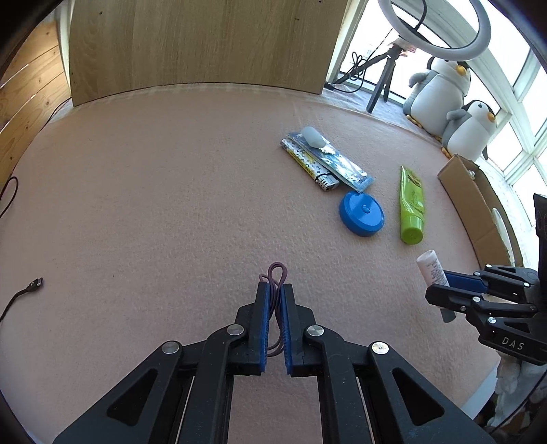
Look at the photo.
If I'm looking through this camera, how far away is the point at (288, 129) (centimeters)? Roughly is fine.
About 26 centimeters.
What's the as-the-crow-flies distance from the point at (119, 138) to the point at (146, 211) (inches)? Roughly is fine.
Looks like 6 inches.
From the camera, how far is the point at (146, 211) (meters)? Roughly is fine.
About 0.16 meters.
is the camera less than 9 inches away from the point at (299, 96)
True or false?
false
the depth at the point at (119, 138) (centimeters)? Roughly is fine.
20 centimeters or so.
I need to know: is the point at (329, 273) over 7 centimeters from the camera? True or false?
true
